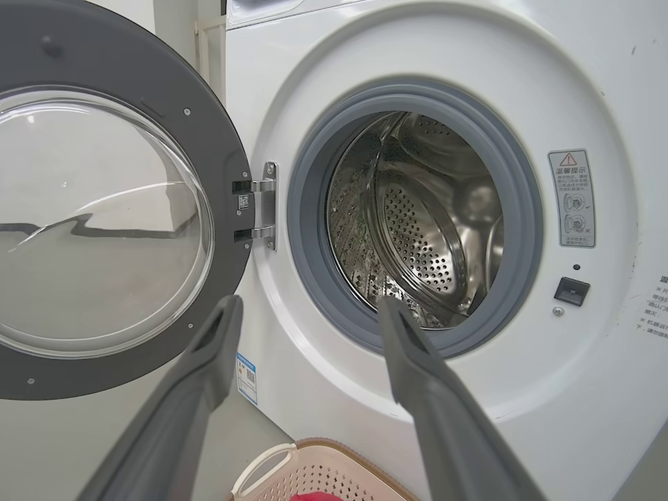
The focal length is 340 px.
Question: Which of these two is further from the camera: the warning sticker at (570, 169), the basket?
a. the warning sticker
b. the basket
Answer: b

Question: I'd like the distance from the camera to the white washing machine at (1, 165).
a. 11.0 centimetres
b. 54.5 centimetres
c. 32.0 centimetres
d. 18.8 centimetres
Answer: c

Question: How long is it, the warning sticker at (570, 169)?
a. 13.5 centimetres
b. 8.4 centimetres
Answer: b

